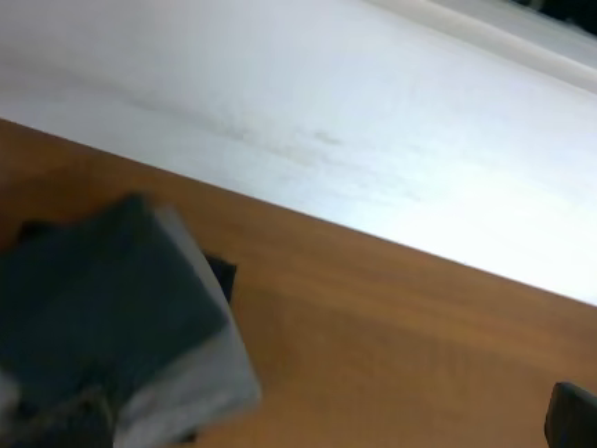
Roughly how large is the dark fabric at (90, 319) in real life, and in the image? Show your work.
Physical size ≈ 18.4 cm
Edge pixels: (33, 237), (138, 386)
Apparent size = √((138 - 33)² + (386 - 237)²) = 182 px
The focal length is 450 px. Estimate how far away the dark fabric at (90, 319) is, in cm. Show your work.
Depth = focal length · physical size / apparent size = 450 · 18.4 / 182 = 45.5 cm
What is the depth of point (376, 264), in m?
0.730
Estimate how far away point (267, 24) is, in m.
0.485
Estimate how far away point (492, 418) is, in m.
0.649
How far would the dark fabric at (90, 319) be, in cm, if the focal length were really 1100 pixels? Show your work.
Depth = focal length · physical size / apparent size = 1100 · 18.4 / 182 = 111.2 cm
